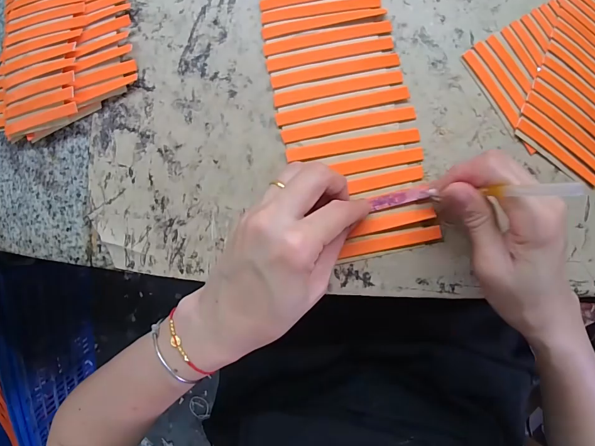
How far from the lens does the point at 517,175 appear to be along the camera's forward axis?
0.572ft

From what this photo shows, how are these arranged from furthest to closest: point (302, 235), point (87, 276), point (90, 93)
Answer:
point (87, 276), point (90, 93), point (302, 235)

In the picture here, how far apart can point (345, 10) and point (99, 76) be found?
0.199 m

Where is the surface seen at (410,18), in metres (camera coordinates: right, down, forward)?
(0.083, -0.154, 0.254)

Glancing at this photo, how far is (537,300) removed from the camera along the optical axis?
0.596 ft

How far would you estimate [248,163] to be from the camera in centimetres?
27.1

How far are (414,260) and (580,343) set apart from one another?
0.138m

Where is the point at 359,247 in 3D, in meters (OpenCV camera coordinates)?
(0.043, 0.017, 0.265)

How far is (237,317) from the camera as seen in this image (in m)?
0.210

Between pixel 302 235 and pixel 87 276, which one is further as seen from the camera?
pixel 87 276

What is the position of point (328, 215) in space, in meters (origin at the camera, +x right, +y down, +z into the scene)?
(0.017, -0.004, 0.214)

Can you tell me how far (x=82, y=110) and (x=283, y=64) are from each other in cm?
16.7

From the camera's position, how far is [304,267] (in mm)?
198

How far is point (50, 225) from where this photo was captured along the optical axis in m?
0.287

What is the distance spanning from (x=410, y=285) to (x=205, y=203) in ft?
0.518

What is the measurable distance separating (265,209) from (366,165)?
93 millimetres

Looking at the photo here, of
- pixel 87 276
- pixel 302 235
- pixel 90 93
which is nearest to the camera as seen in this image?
pixel 302 235

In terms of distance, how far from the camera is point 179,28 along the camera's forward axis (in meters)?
0.268

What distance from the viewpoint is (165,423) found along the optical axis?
40.25 inches

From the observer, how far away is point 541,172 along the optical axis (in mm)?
253

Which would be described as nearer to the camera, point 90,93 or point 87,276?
point 90,93

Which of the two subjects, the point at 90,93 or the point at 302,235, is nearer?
the point at 302,235

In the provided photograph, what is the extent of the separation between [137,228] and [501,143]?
0.282 m
